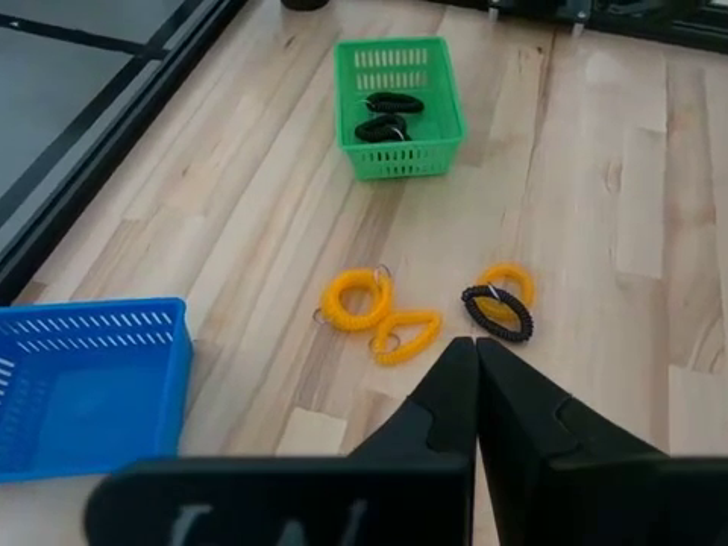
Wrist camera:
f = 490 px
<question>If the gripper stays put, does the blue bin at (65,379) need to shift left to align with it? (Y/N)</question>
<answer>N</answer>
<question>Moving 4 in along the pointing direction, do the gripper's fingertips overshoot the blue bin at (65,379)? (Y/N)</question>
<answer>N</answer>
<question>Compared to the blue bin at (65,379), is the black spring keychain at (473,293) more to the left or to the right in this photo?</question>
<answer>Right</answer>
